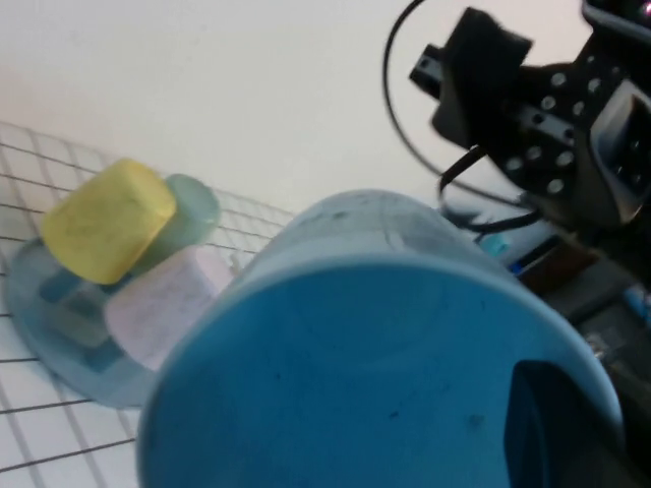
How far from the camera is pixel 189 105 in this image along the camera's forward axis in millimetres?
707

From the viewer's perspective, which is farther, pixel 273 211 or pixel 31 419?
pixel 273 211

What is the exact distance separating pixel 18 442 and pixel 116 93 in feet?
1.23

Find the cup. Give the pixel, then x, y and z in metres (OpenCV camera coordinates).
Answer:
[357, 336], at (0.011, 0.027, 0.198)

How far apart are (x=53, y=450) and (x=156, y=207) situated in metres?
0.19

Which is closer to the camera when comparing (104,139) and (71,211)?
(71,211)

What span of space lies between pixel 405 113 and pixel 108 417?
0.58 meters

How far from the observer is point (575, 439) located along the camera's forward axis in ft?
0.27

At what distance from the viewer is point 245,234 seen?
0.86m

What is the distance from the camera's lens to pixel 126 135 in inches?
27.79

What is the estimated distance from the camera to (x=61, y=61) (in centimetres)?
59.7

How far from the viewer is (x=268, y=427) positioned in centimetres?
16.1

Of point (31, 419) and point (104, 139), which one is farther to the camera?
point (104, 139)

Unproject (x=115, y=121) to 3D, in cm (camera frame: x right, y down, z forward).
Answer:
(-22.8, -14.5, 68.3)

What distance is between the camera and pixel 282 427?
0.540ft

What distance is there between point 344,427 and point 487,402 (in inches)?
1.59

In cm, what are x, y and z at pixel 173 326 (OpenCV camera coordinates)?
(-10.6, 5.4, 44.2)

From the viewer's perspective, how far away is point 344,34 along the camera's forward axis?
71.6 cm
